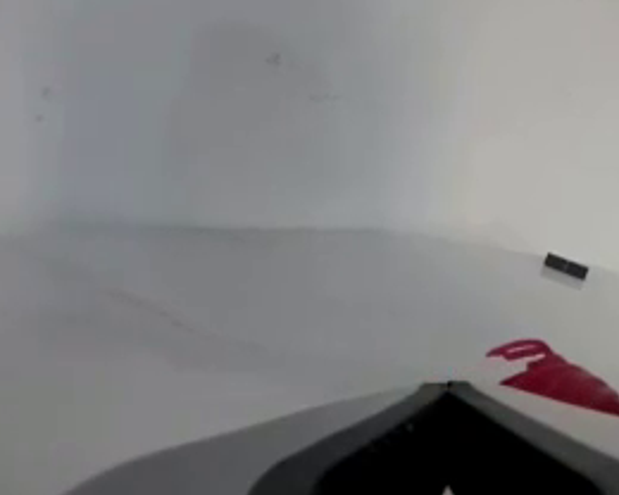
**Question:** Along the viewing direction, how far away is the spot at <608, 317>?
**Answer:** 334 mm

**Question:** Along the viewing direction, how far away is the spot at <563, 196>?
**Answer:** 669 mm

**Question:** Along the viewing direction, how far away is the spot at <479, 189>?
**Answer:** 573 mm

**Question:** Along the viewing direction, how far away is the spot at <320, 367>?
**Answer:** 257 mm

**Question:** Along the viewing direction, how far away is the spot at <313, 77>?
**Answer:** 421 mm

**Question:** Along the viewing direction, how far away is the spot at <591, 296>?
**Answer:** 387 mm

